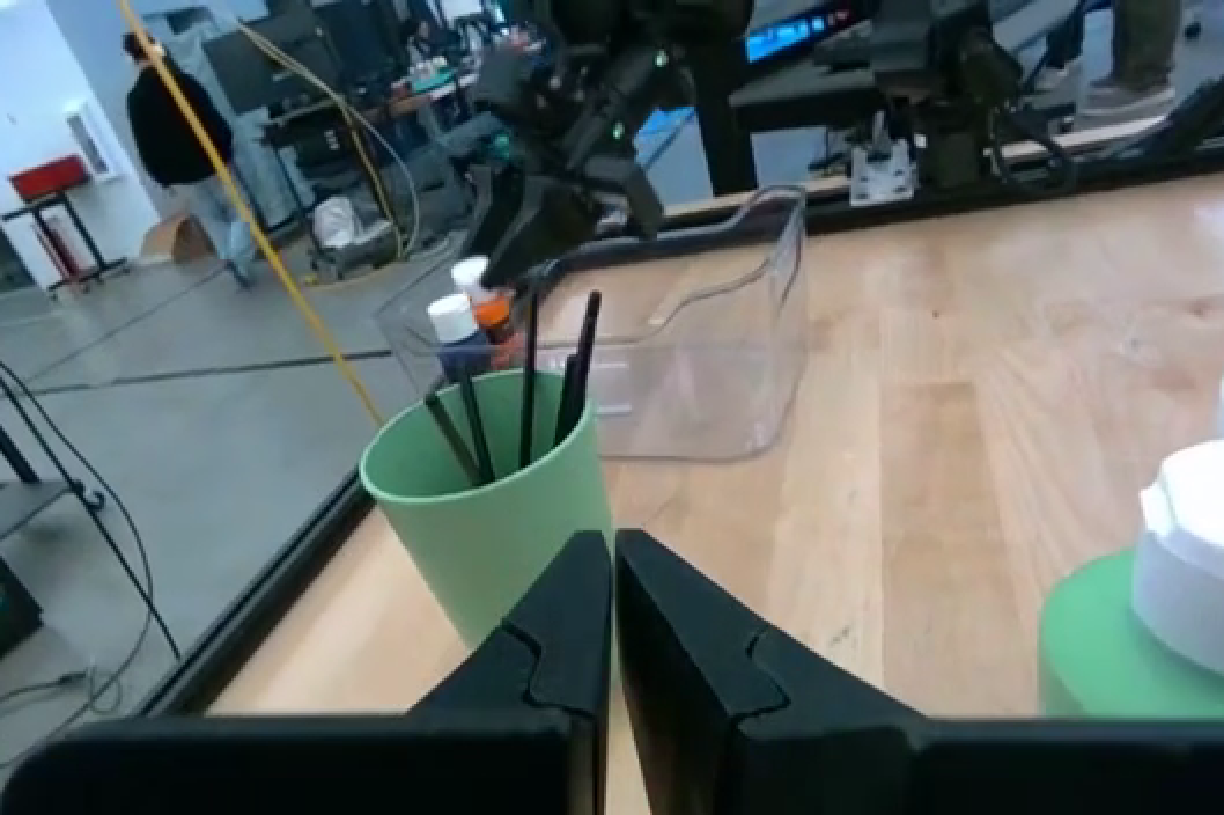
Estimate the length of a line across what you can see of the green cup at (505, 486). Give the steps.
Actual size ≈ 7.6 cm
Edges: (406, 550), (595, 429)
Apparent size = √((595 − 406)² + (550 − 429)²) = 224 px
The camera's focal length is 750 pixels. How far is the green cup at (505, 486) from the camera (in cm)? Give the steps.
Depth = focal length × actual size ÷ apparent size = 750 × 7.6 ÷ 224 = 25.4 cm
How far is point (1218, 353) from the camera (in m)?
0.374
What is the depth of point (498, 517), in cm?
24.0
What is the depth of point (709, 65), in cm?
107.7
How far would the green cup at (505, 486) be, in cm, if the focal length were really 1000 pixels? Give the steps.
Depth = focal length × actual size ÷ apparent size = 1000 × 7.6 ÷ 224 = 33.9 cm
